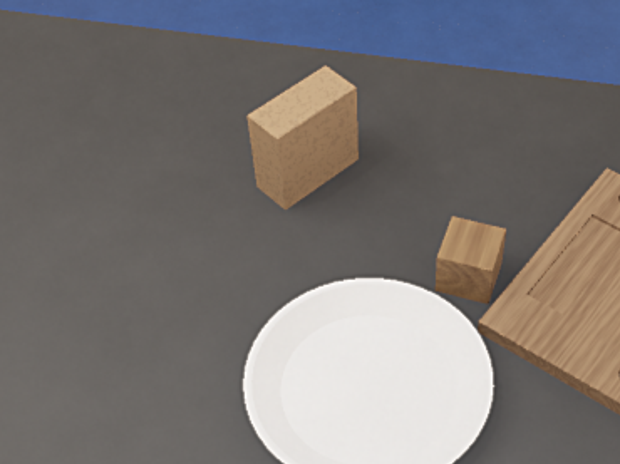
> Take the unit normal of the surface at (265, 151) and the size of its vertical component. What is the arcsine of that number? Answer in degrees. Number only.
0
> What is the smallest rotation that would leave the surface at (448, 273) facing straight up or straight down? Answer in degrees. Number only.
90
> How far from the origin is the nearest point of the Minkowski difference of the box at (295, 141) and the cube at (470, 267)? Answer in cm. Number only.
11
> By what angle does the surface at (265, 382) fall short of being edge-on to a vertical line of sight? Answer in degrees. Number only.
56
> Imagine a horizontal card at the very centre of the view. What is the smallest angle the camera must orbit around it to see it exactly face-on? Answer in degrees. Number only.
40
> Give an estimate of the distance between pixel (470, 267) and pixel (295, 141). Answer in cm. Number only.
15
